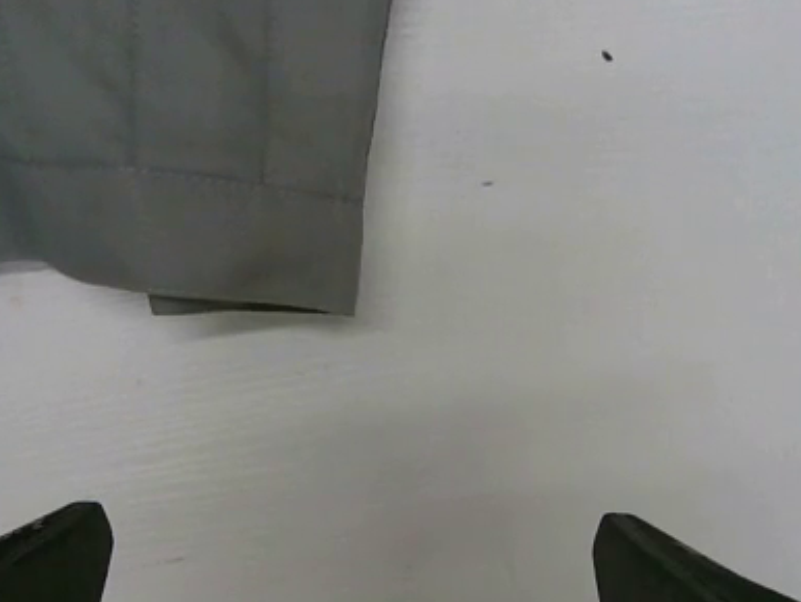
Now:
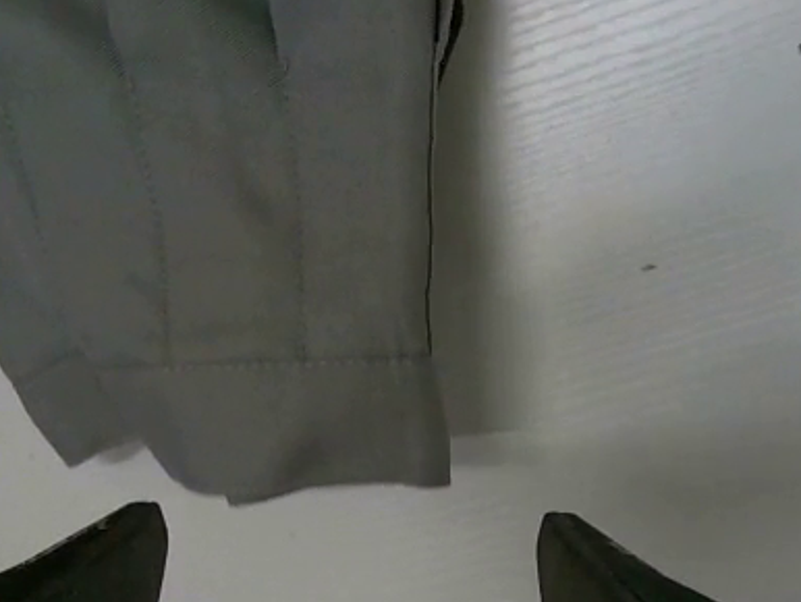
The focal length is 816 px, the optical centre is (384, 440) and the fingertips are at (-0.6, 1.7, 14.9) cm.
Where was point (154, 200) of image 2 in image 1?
[134, 12]
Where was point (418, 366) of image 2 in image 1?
[357, 211]
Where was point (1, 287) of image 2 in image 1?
out of view
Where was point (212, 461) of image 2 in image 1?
[165, 263]
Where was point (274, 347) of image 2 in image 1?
[238, 168]
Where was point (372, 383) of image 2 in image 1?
[318, 218]
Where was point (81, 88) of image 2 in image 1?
out of view
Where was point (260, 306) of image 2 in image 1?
[228, 128]
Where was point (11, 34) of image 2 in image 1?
out of view
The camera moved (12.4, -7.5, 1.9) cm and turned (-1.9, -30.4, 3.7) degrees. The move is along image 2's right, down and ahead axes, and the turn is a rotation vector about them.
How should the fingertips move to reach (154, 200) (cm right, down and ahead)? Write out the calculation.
Match in image 1: (134, 12)
Lens distortion: small
Corrected for the turn = (134, 12) rotated by (1.9, 30.4, -3.7) degrees = (549, -9)
Parallax in x = 549 - 154 = 395 px
Pixels from centre = 549 - 384 = 165 px
Depth = (focal length · move right - pixels from centre · move ahead) / parallax = (816 · 12.4 - 165 · 1.9) / 395 = (10118.4 - 313.5) / 395 = 9804.9 / 395 = 24.8 cm
Right of the camera = (x - centre x) · depth / focal length = (154 - 384) · 24.8 / 816 = -7.0 cm
Down from the camera = (y - centre y) · depth / focal length = (200 - 440) · 24.8 / 816 = -7.3 cm
From the fingertips = (right, down, depth) - fingertips = (-7.0, -7.3, 24.8) - (-0.6, 1.7, 14.9) = (-6.4, -9.0, 9.9) cm
Between the fingers? no
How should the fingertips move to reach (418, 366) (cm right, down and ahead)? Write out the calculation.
Match in image 1: (357, 211)
Lens distortion: small
Corrected for the turn = (357, 211) rotated by (1.9, 30.4, -3.7) degrees = (810, 135)
Parallax in x = 810 - 418 = 392 px
Pixels from centre = 810 - 384 = 426 px
Depth = (focal length · move right - pixels from centre · move ahead) / parallax = (816 · 12.4 - 426 · 1.9) / 392 = (10118.4 - 809.4) / 392 = 9309 / 392 = 23.7 cm
Right of the camera = (x - centre x) · depth / focal length = (418 - 384) · 23.7 / 816 = 1.0 cm
Down from the camera = (y - centre y) · depth / focal length = (366 - 440) · 23.7 / 816 = -2.1 cm
From the fingertips = (right, down, depth) - fingertips = (1.0, -2.1, 23.7) - (-0.6, 1.7, 14.9) = (1.6, -3.8, 8.8) cm
Between the fingers? no
